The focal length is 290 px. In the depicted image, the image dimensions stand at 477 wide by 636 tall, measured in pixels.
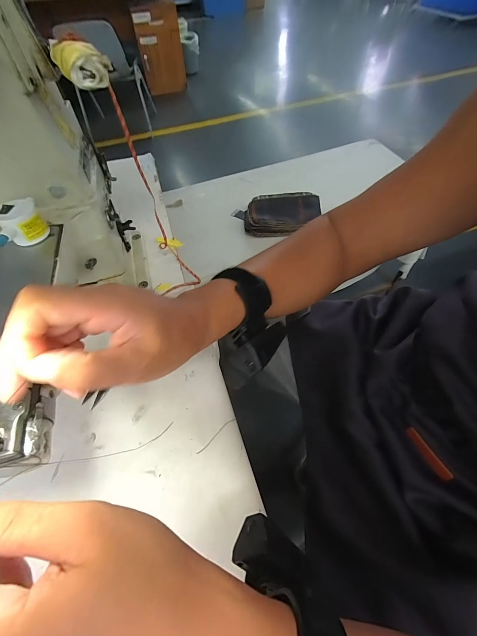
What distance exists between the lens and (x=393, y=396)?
0.411 metres

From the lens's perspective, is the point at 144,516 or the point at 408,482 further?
the point at 408,482

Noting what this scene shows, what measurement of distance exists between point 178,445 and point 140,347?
0.168 m

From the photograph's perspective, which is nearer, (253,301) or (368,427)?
(253,301)

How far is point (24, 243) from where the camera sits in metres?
0.289

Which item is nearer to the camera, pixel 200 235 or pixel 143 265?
pixel 143 265

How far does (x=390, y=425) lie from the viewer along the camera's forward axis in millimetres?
399

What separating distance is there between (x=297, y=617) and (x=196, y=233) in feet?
2.714

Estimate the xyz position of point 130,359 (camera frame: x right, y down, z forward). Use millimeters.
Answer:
(-69, 27, 184)

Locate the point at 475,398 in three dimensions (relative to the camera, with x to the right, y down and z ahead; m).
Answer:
(0.261, 0.089, 0.316)

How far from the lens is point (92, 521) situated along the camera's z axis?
0.142 m

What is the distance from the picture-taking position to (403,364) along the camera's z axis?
0.420m

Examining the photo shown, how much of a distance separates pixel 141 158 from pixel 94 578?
0.780 m

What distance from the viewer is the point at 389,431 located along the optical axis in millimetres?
396

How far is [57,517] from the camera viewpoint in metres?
0.141

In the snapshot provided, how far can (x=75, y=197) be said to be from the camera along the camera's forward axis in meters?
0.325

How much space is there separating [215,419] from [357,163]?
119.0cm

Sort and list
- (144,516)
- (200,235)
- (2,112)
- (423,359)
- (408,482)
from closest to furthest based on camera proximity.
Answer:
(144,516) → (2,112) → (408,482) → (423,359) → (200,235)

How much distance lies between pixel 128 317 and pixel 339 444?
408mm

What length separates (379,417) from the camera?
0.409 metres

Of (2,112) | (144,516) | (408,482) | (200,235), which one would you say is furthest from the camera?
(200,235)

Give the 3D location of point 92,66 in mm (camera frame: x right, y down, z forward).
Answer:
(-127, -219, 250)

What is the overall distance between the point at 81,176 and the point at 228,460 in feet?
1.165
